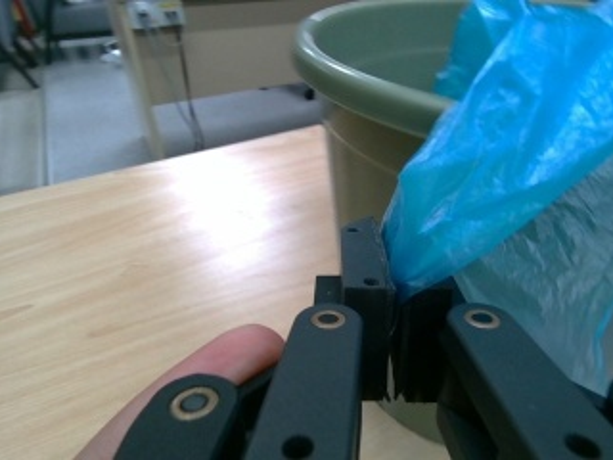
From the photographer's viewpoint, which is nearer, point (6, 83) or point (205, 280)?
point (205, 280)

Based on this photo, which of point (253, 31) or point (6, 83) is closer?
point (253, 31)

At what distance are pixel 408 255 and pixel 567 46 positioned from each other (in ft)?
0.172

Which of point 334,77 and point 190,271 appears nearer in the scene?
point 334,77

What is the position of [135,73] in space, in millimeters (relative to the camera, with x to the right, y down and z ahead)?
(-600, -551, 1517)

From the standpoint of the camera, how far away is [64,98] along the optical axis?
2.624 metres

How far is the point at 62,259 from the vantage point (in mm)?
379

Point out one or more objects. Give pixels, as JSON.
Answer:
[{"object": "blue film", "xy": [512, 152]}]

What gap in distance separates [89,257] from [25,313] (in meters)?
0.066

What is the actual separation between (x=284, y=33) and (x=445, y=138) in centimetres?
173.9

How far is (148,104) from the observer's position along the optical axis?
5.219 feet

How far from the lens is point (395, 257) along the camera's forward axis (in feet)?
0.282

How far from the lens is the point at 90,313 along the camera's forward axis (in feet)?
1.071

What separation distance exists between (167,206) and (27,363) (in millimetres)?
192

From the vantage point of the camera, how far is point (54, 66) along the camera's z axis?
3.175 metres

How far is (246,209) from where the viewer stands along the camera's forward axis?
1.407 feet

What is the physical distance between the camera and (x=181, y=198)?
1.481 ft

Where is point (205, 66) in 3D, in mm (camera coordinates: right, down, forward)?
(-368, -607, 1573)
